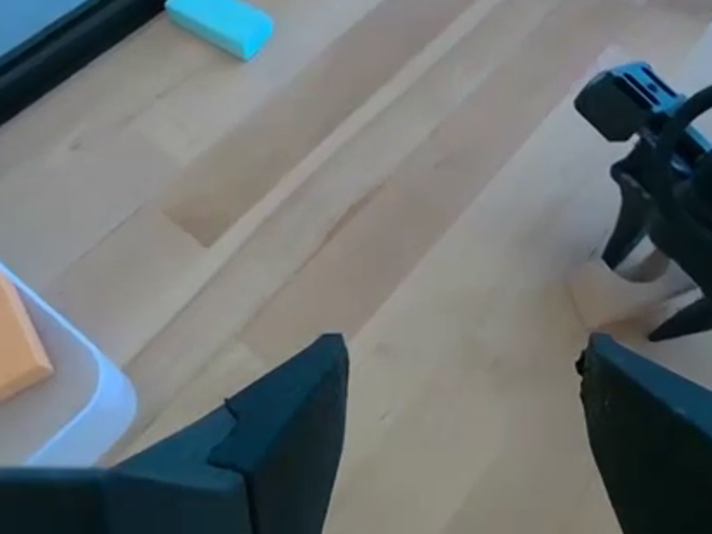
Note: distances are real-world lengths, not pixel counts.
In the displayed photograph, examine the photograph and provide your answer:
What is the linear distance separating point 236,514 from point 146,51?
367 millimetres

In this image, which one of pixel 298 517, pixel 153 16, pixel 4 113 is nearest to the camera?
pixel 298 517

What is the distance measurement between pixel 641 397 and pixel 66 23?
385 mm

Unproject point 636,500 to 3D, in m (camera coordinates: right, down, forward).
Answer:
(0.042, 0.035, 0.079)

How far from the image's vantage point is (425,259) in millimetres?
315

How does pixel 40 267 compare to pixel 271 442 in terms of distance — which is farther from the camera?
pixel 40 267

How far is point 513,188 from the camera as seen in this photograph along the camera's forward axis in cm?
33.7

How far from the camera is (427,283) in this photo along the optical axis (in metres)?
0.308

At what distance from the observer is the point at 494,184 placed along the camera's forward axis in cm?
33.7

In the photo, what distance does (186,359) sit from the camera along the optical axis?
0.940 feet

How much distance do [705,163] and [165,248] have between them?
26.3cm

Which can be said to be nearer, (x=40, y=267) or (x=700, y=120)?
(x=40, y=267)

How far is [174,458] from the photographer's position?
0.209 ft

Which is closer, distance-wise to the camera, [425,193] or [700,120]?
[425,193]

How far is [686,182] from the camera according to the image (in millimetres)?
220

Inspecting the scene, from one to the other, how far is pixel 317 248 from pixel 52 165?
0.514 ft

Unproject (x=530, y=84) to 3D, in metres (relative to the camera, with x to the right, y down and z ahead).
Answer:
(0.119, -0.124, 0.372)

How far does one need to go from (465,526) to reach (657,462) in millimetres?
207

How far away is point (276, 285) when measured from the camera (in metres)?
0.305

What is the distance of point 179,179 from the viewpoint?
0.330 metres

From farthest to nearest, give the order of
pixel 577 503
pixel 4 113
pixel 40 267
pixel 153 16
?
pixel 153 16
pixel 4 113
pixel 40 267
pixel 577 503

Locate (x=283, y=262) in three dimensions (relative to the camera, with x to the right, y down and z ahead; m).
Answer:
(-0.039, -0.002, 0.310)

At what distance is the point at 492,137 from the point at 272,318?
17.8 cm
